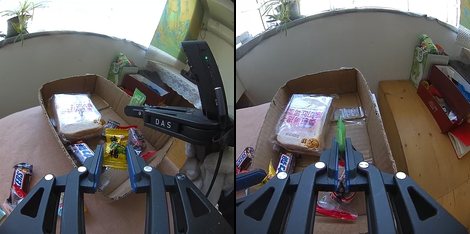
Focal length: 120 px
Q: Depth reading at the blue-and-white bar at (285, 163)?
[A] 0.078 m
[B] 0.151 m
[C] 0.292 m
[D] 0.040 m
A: B
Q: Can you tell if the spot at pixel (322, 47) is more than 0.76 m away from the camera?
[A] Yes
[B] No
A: B
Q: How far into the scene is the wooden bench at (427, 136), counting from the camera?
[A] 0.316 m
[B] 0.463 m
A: B
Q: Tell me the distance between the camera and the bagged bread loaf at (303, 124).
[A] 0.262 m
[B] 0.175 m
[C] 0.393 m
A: B
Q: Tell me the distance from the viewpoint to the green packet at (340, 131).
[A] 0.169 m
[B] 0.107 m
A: B
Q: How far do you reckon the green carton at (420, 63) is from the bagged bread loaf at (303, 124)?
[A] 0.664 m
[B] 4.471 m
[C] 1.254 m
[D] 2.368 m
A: A
